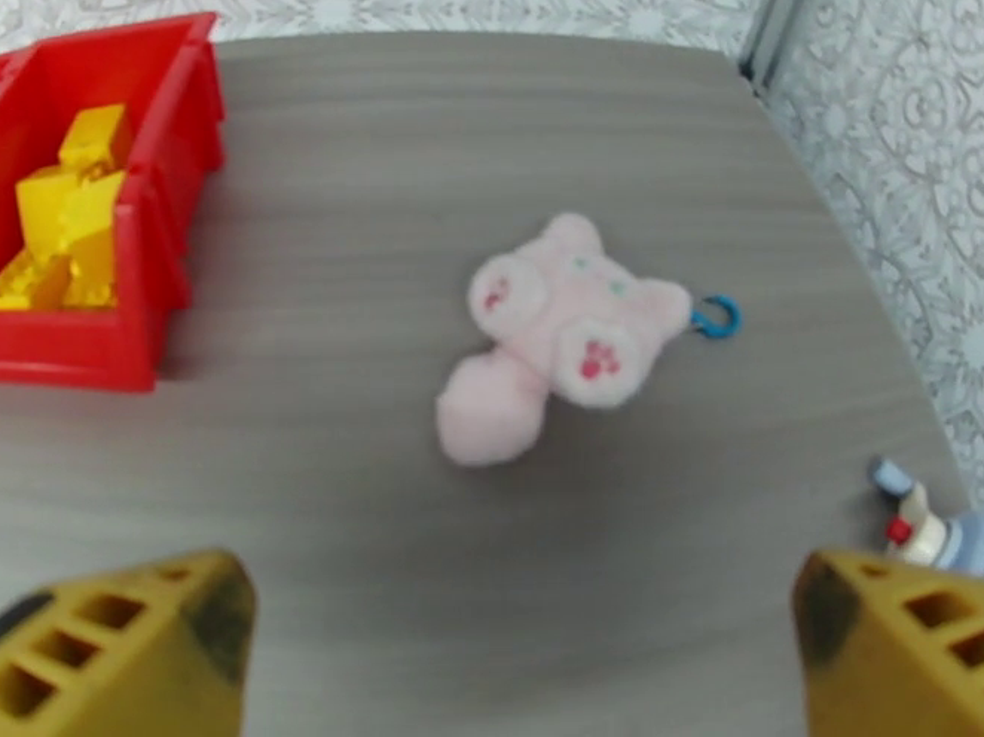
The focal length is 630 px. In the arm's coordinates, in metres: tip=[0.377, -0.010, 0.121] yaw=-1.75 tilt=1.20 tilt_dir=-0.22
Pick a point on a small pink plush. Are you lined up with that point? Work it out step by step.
Small pink plush: pixel (580, 330)
Spot straight below the gripper: (498, 667)
Error right in the image: about 0.022 m
Error up in the image: about 0.108 m
Image right, in the arm's axes = (cos(yaw), sin(yaw)) = (cos(-1.75), sin(-1.75)) = (-0.178, -0.984)
Image up, in the arm's axes = (-sin(yaw), cos(yaw)) = (0.984, -0.178)
Move = error right * image right + error up * image up = 0.022 * (-0.178, -0.984) + 0.108 * (0.984, -0.178) = (0.102, -0.041) m
Target = tip + move = (0.377, -0.010) + (0.102, -0.041) = (0.479, -0.051) m
Distance to move = sqrt(0.102^2 + (-0.041)^2) = 0.110 m
Lined up (within 0.02 m)? 0.110 >= 0.02, so no
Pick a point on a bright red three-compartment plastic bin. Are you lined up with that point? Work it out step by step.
Bright red three-compartment plastic bin: pixel (39, 92)
Spot straight below the gripper: (498, 667)
Error right in the image: about -0.256 m
Error up in the image: about 0.206 m
Image right, in the arm's axes = (cos(yaw), sin(yaw)) = (cos(-1.75), sin(-1.75)) = (-0.178, -0.984)
Image up, in the arm's axes = (-sin(yaw), cos(yaw)) = (0.984, -0.178)
Move = error right * image right + error up * image up = -0.256 * (-0.178, -0.984) + 0.206 * (0.984, -0.178) = (0.248, 0.215) m
Target = tip + move = (0.377, -0.010) + (0.248, 0.215) = (0.625, 0.205) m
Distance to move = sqrt(0.248^2 + 0.215^2) = 0.328 m
Lined up (within 0.02 m)? 0.328 >= 0.02, so no
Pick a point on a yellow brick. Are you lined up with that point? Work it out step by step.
Yellow brick: pixel (97, 146)
Spot straight below the gripper: (498, 667)
Error right in the image: about -0.212 m
Error up in the image: about 0.192 m
Image right, in the arm's axes = (cos(yaw), sin(yaw)) = (cos(-1.75), sin(-1.75)) = (-0.178, -0.984)
Image up, in the arm's axes = (-sin(yaw), cos(yaw)) = (0.984, -0.178)
Move = error right * image right + error up * image up = -0.212 * (-0.178, -0.984) + 0.192 * (0.984, -0.178) = (0.227, 0.174) m
Target = tip + move = (0.377, -0.010) + (0.227, 0.174) = (0.604, 0.164) m
Distance to move = sqrt(0.227^2 + 0.174^2) = 0.286 m
Lined up (within 0.02 m)? 0.286 >= 0.02, so no
